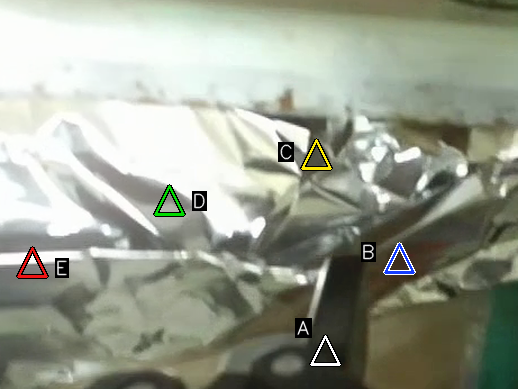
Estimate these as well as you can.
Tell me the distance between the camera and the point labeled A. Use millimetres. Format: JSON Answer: {"estimate_mm": 125}
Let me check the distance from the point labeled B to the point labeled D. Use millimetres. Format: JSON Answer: {"estimate_mm": 67}
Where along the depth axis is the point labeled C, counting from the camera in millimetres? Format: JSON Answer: {"estimate_mm": 224}
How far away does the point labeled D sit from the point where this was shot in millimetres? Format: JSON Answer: {"estimate_mm": 232}
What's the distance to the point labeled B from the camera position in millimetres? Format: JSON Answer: {"estimate_mm": 241}
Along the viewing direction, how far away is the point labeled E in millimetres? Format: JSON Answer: {"estimate_mm": 235}
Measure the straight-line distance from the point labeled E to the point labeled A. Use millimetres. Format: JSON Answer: {"estimate_mm": 130}
